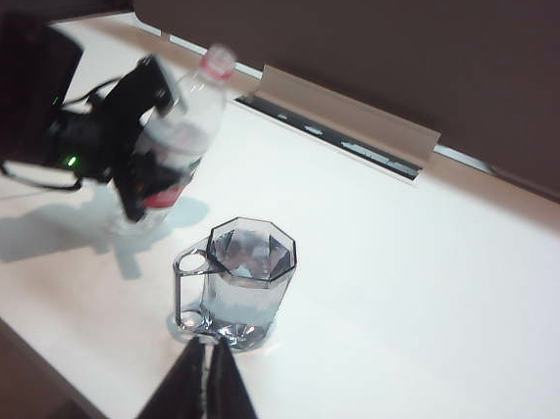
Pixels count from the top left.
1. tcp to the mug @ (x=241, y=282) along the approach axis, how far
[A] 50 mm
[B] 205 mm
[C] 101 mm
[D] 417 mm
B
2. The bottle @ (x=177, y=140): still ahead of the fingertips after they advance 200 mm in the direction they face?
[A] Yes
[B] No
A
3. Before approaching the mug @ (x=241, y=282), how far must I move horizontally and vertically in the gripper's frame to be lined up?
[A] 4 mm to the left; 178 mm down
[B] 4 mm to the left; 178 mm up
A
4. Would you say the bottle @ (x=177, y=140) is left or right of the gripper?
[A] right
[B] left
B
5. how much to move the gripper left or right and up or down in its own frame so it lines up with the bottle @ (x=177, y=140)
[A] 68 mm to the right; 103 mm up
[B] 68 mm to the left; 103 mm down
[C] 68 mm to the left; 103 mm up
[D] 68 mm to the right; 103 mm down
B
